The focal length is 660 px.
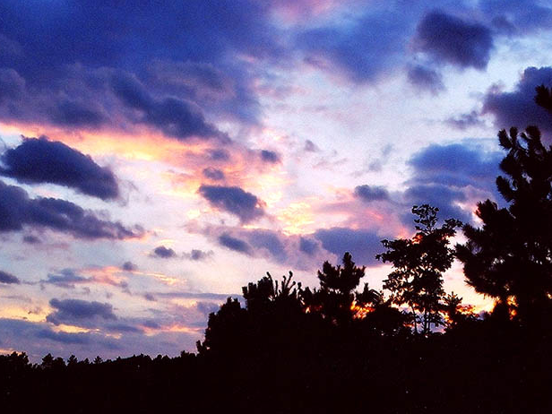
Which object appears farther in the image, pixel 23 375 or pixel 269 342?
pixel 269 342

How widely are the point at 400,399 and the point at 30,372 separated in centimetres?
852

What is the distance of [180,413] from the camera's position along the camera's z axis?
1567 cm

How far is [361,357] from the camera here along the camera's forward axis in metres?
17.4

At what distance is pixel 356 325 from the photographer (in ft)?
125

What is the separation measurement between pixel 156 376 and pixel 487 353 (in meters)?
8.94

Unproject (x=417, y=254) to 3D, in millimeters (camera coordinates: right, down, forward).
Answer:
(8549, 2851, 39753)

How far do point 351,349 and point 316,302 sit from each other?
66.2 feet

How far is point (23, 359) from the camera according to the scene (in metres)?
15.7

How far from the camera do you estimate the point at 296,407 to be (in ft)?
49.9

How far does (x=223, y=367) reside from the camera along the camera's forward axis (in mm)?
16070

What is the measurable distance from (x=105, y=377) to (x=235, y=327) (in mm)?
17049

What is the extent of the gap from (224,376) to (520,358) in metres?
7.61

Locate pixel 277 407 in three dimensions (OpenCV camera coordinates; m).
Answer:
(0.04, 4.61, 15.31)

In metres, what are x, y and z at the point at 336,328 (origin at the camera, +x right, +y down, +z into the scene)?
(3.39, 6.80, 37.01)

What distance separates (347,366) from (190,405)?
3.80 metres

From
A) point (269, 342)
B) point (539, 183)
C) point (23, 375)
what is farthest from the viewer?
point (539, 183)

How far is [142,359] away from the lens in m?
16.5

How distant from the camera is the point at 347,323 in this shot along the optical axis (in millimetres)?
39418

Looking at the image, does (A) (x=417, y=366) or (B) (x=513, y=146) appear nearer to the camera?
(A) (x=417, y=366)

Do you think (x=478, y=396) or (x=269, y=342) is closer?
(x=478, y=396)

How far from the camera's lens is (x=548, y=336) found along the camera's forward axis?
58.8 feet

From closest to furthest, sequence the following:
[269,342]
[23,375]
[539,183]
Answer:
1. [23,375]
2. [269,342]
3. [539,183]
